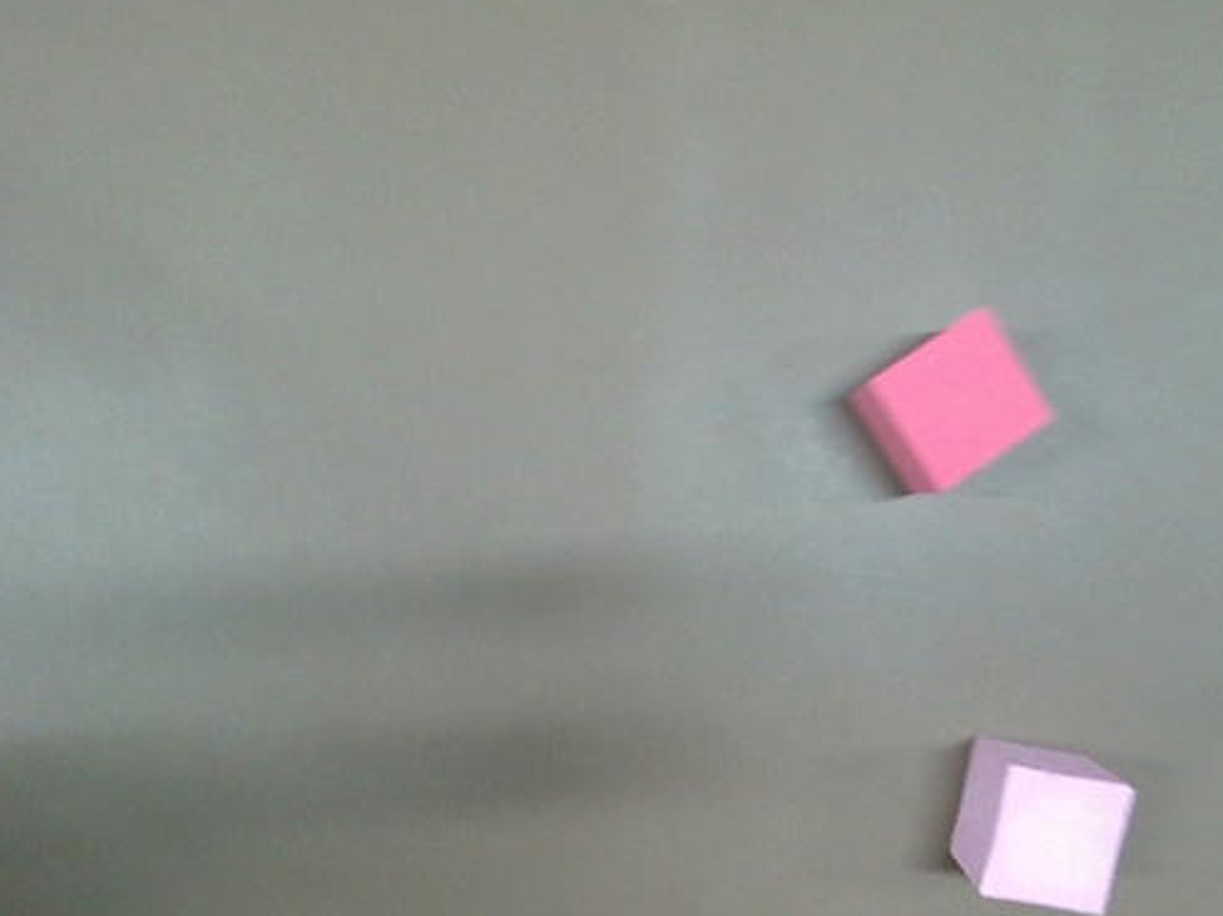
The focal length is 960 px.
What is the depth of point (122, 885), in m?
0.481
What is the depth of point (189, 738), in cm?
47.6
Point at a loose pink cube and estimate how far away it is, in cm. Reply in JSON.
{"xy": [1043, 828], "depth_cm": 43.6}
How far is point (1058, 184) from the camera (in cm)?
46.7
